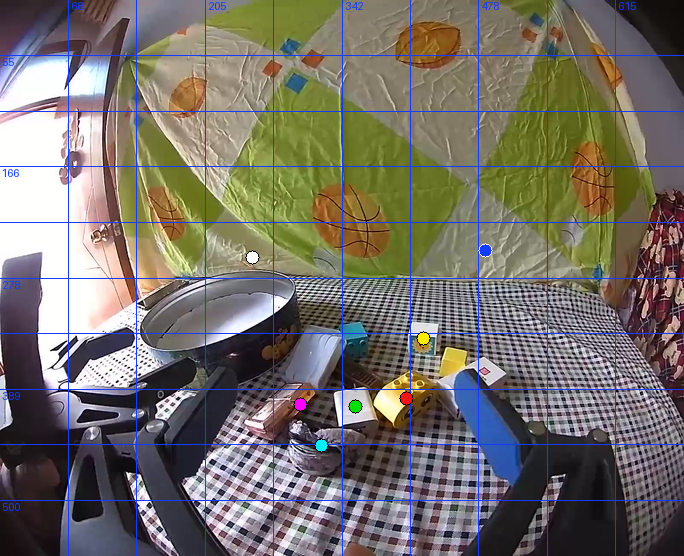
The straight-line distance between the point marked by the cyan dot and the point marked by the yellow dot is 7.6 inches.
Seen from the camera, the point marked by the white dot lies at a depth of 24.4 inches.
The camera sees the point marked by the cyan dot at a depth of 7.6 inches.
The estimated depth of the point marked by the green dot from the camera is 9.5 inches.
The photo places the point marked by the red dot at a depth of 8.8 inches.
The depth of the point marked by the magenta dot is 9.6 inches.
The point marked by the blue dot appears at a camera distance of 18.9 inches.
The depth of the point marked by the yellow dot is 12.8 inches.
